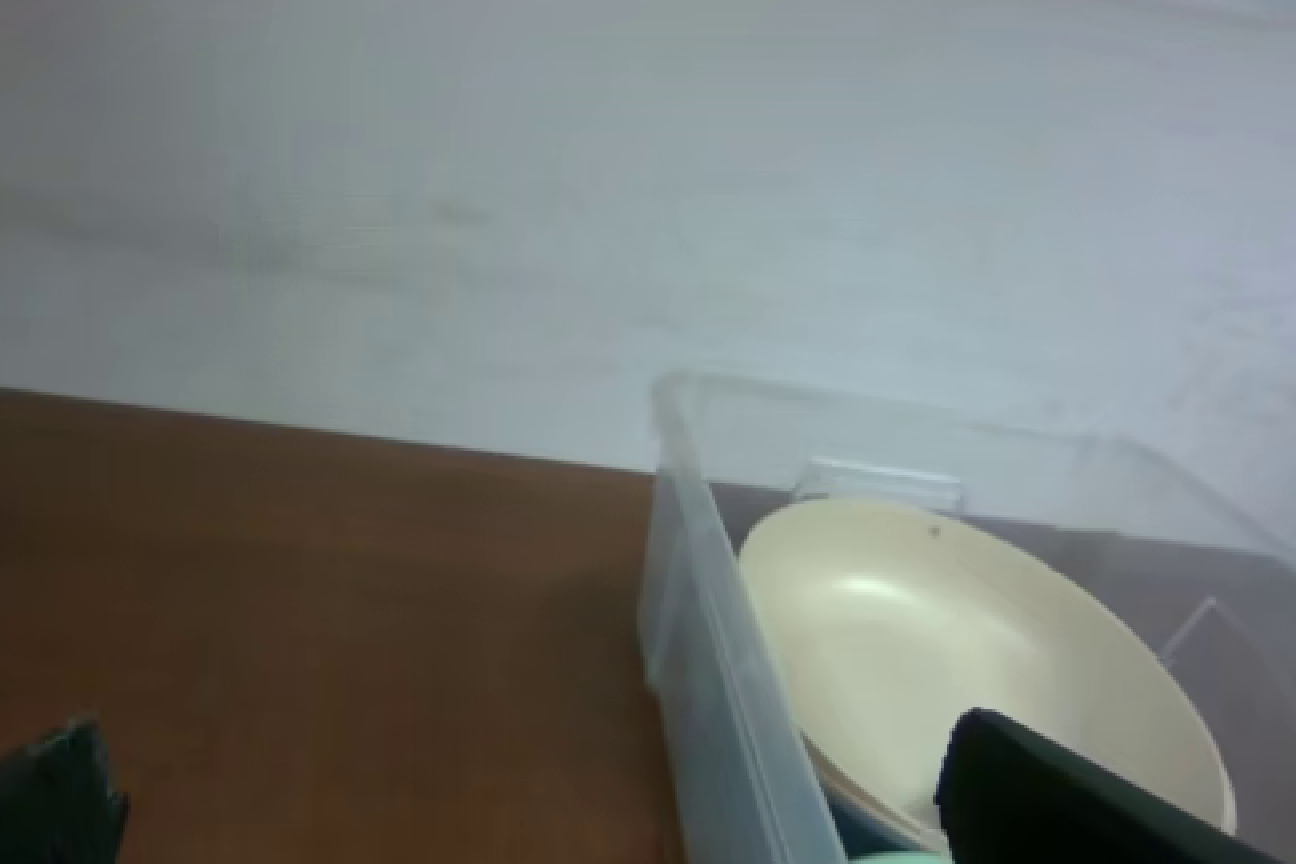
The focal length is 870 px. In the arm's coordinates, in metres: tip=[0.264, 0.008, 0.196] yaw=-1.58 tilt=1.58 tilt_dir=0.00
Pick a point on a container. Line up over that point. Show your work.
Container: pixel (1262, 628)
Where the gripper would land: below the picture
Error right in the picture ≈ 0.333 m
Error up in the picture ≈ 0.233 m
Picture right, in the arm's axes = (cos(yaw), sin(yaw)) = (cos(-1.58), sin(-1.58)) = (-0.009, -1.000)
Picture up, in the arm's axes = (-sin(yaw), cos(yaw)) = (1.000, -0.009)
Move = error right × picture right + error up × picture up = 0.333 × (-0.009, -1.000) + 0.233 × (1.000, -0.009) = (0.230, -0.335) m
New position = tip + move = (0.264, 0.008) + (0.230, -0.335) = (0.494, -0.327) m
Length of the move = √(0.230² + (-0.335)²) = 0.406 m
Already lined up (within 0.02 m)? 0.406 ≥ 0.02, so no
